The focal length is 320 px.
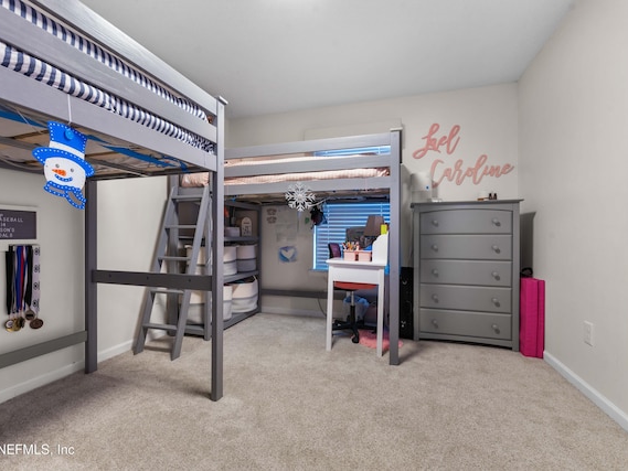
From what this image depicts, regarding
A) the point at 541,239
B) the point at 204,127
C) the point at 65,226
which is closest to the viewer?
the point at 204,127

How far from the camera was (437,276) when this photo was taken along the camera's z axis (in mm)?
2892

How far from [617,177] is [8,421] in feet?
11.0

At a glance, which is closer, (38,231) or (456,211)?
(38,231)

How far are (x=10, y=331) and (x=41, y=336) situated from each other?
7.2 inches

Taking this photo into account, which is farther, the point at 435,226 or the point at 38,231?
the point at 435,226

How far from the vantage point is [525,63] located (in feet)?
9.34

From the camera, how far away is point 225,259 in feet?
10.6

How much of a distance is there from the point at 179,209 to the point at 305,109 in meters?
1.85

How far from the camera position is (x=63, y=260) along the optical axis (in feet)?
6.89

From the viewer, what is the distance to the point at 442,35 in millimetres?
2420

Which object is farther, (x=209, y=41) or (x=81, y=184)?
(x=209, y=41)

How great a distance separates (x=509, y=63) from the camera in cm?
284

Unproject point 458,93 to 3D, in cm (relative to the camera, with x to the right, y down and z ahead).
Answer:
(148, -146, 334)

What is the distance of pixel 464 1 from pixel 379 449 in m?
2.60

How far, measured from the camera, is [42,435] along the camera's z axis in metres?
1.47

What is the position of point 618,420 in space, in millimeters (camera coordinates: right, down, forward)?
(1544, 942, 1673)

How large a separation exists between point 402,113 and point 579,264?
7.18ft

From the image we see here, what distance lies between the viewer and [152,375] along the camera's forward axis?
2112 millimetres

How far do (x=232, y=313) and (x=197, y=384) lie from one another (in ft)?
4.81

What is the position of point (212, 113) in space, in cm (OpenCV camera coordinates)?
(-57, -68, 178)

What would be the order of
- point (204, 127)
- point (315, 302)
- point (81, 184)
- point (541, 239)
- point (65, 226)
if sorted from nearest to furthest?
point (81, 184) < point (204, 127) < point (65, 226) < point (541, 239) < point (315, 302)

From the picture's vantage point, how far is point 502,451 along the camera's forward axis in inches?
56.6
